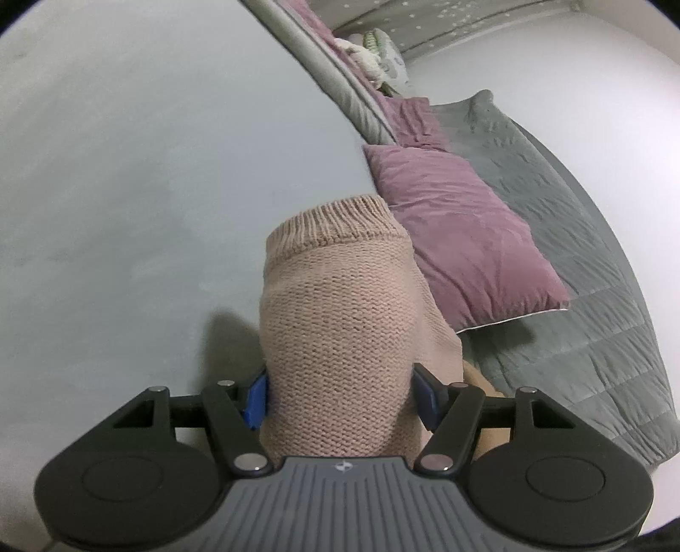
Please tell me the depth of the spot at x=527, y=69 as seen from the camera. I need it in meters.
About 1.365 meters.
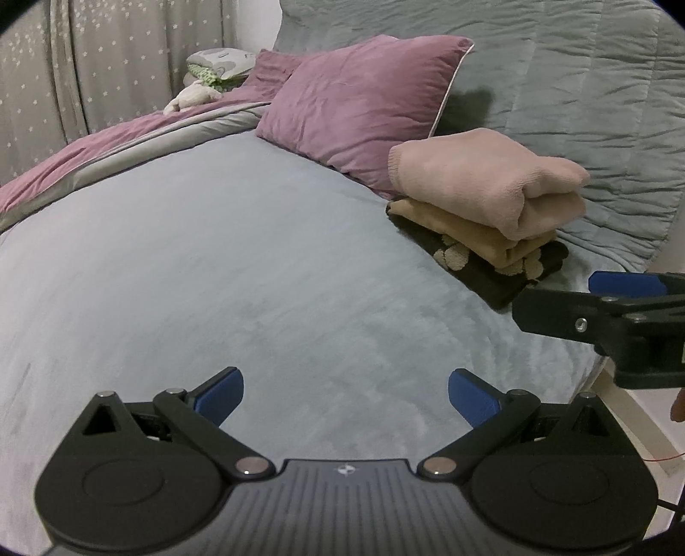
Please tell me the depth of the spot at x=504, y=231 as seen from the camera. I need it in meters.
About 0.323 meters.
